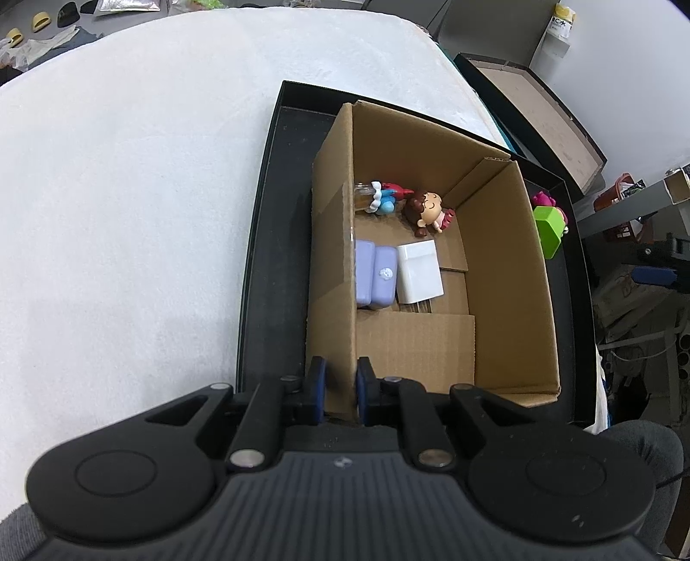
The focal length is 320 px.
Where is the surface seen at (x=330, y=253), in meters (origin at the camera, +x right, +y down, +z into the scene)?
(-0.006, -0.019, 0.182)

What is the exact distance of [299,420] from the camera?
9.7 cm

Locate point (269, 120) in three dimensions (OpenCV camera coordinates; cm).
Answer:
(-7.1, -16.8, 28.7)

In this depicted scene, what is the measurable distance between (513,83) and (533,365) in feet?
2.406

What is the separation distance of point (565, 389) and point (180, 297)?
1.425ft

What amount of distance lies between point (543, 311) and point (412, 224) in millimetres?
141

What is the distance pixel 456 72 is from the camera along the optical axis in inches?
16.38

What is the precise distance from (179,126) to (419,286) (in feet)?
0.875

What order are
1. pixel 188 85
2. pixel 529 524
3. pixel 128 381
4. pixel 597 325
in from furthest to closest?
pixel 597 325 → pixel 188 85 → pixel 128 381 → pixel 529 524

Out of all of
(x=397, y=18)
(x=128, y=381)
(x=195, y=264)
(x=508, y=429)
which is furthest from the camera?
(x=397, y=18)

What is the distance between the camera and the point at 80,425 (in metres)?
0.164

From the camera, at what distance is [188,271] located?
0.225 metres

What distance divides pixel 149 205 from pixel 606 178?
1.033 metres

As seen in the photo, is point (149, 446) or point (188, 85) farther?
point (188, 85)

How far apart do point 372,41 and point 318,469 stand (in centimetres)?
52.8

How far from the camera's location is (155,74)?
258mm

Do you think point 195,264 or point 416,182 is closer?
point 195,264

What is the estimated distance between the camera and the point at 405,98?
362 mm

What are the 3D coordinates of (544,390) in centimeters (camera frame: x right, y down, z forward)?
(14.7, 7.4, 18.9)

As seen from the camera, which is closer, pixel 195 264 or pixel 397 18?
pixel 195 264

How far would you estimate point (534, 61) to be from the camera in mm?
645

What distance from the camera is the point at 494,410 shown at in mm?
75

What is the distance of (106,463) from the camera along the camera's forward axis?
0.045 m
